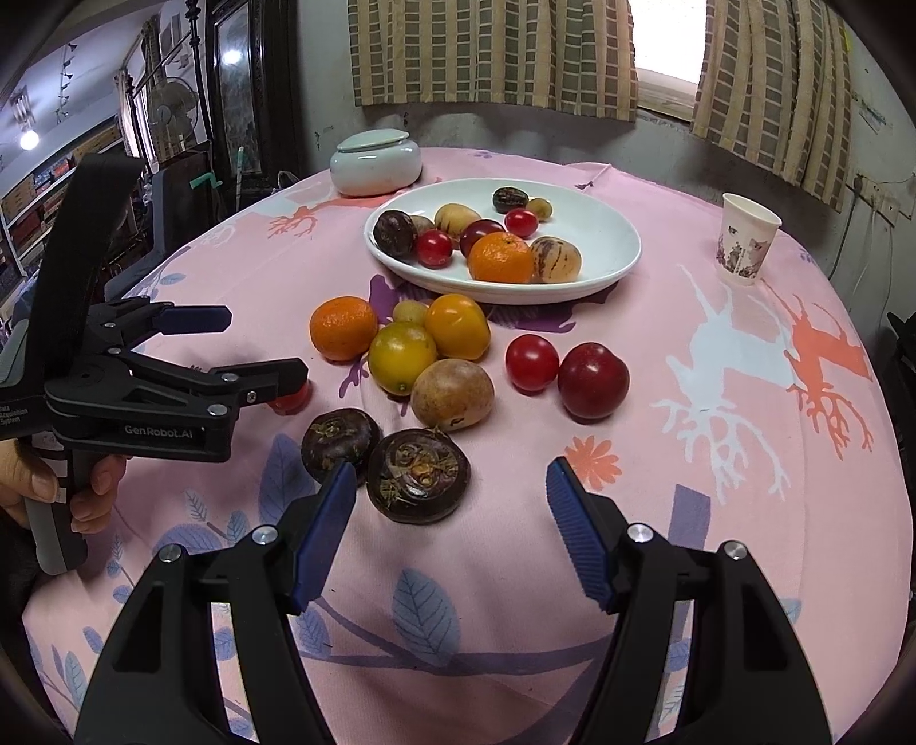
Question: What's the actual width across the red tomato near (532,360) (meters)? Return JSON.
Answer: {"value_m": 0.030}

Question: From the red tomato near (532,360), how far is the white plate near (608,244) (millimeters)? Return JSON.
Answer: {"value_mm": 195}

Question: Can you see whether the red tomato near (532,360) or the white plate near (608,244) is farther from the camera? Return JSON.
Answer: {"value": "white plate"}

